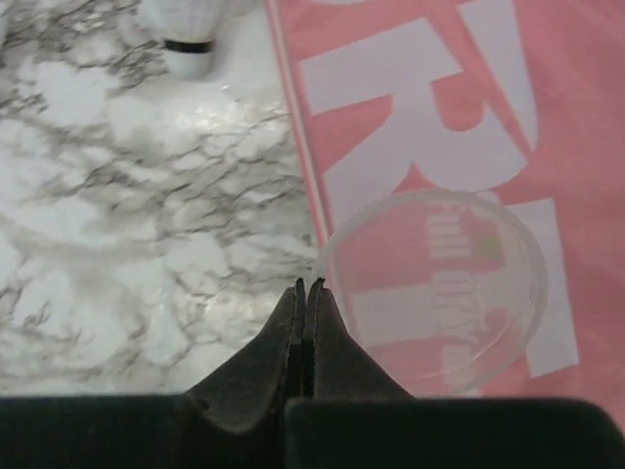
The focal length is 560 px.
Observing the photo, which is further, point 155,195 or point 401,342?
point 155,195

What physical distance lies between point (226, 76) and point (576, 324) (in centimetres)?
22.6

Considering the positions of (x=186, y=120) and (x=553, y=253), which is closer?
(x=553, y=253)

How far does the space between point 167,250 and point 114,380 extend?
4.14 inches

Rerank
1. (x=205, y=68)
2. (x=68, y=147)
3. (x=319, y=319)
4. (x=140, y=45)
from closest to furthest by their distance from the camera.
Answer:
(x=319, y=319), (x=205, y=68), (x=140, y=45), (x=68, y=147)

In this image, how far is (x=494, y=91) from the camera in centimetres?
23.4

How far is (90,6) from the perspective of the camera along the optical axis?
34.0 cm

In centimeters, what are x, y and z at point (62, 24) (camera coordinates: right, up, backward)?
(-15.7, 13.1, -34.9)

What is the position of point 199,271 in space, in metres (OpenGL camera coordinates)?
(-0.070, -0.023, -0.347)

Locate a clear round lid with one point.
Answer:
(442, 290)

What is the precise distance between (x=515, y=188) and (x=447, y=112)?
1.76 inches

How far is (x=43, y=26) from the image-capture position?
1.161ft

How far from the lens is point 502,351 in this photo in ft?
0.838

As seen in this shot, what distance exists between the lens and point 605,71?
0.219 meters

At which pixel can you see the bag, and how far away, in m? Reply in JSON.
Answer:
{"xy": [442, 57], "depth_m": 0.239}

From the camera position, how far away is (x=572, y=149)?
228 millimetres

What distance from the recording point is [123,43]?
33.7 cm

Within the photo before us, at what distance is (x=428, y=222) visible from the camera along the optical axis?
25.3 centimetres

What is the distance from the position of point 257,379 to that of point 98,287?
318 millimetres
